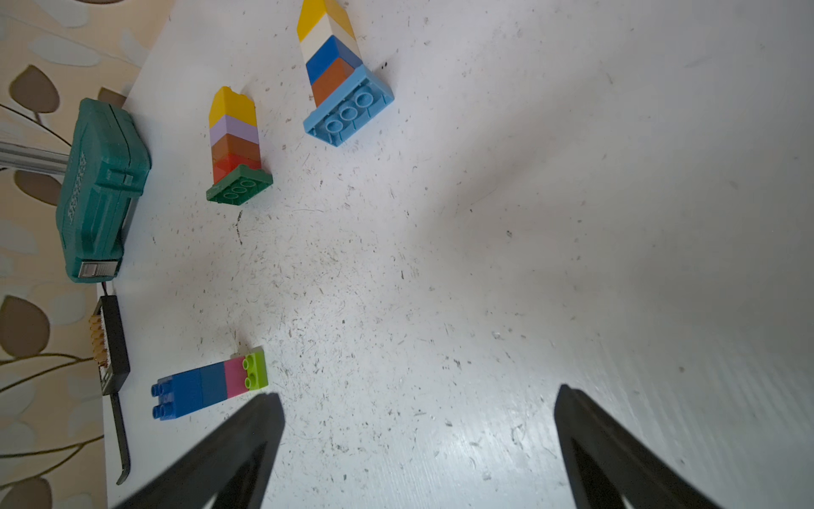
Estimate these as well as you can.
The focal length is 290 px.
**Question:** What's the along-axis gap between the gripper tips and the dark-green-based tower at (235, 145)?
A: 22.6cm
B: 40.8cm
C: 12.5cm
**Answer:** A: 22.6cm

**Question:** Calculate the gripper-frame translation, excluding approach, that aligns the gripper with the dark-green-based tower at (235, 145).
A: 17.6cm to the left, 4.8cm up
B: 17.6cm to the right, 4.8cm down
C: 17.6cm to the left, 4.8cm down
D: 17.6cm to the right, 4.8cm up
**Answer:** A: 17.6cm to the left, 4.8cm up

